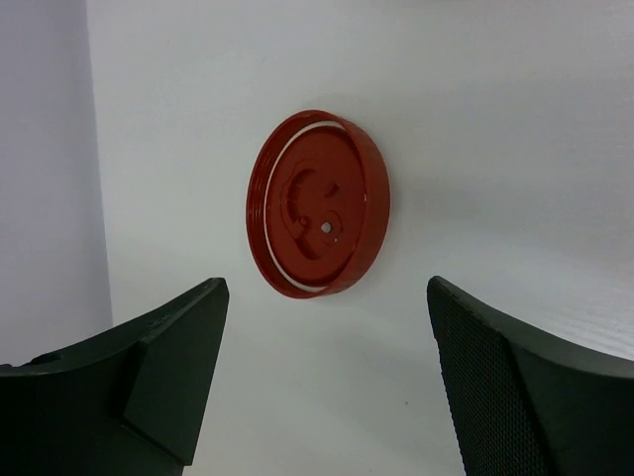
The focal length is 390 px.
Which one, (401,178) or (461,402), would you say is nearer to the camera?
(461,402)

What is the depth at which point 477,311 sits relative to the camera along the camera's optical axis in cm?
10.5

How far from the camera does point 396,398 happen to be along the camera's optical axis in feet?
0.849

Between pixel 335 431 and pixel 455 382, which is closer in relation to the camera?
pixel 455 382

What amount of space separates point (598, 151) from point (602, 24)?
54mm

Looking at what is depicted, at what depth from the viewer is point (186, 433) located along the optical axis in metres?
0.108

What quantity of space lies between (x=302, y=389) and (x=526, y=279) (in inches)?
7.56

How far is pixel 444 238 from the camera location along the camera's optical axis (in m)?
0.222

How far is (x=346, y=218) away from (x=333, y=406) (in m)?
0.154

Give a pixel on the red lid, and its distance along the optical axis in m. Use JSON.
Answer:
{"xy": [319, 203], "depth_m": 0.246}

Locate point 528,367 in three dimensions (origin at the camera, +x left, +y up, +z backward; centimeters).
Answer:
(-4.0, -2.5, -7.4)

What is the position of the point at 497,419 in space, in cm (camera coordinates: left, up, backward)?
(-4.0, -4.1, -8.8)

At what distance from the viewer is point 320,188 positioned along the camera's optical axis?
244 mm

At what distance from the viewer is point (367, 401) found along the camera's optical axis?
0.899 feet

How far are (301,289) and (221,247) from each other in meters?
0.118

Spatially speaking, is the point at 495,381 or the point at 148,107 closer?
the point at 495,381

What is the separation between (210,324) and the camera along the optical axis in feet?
0.420

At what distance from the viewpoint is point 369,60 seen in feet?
0.761
